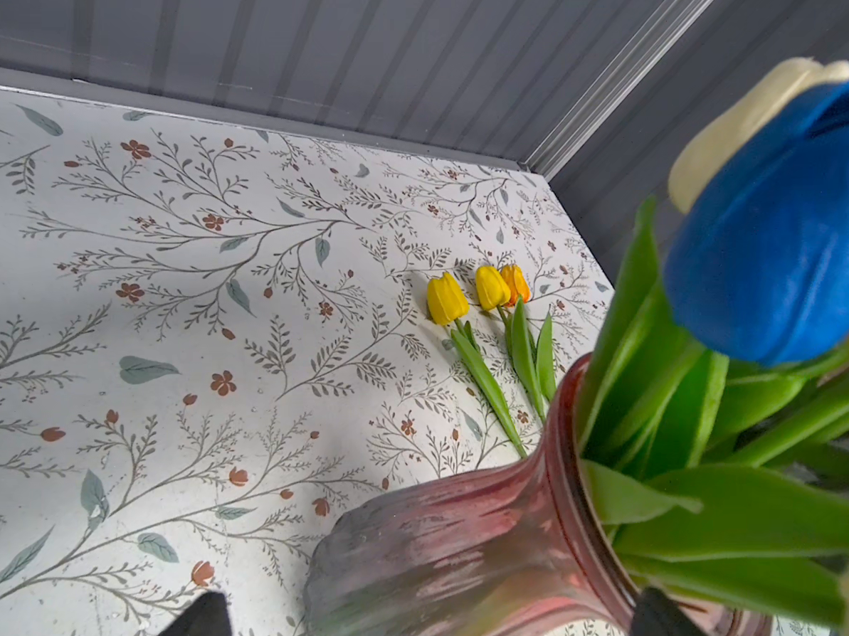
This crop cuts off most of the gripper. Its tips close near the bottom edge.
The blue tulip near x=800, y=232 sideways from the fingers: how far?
56 millimeters right
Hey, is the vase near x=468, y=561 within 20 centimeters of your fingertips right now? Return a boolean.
true
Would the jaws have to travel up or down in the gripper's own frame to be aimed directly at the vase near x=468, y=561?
down
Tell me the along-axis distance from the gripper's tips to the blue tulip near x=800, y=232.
9 millimeters
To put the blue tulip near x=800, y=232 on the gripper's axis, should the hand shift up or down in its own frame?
up
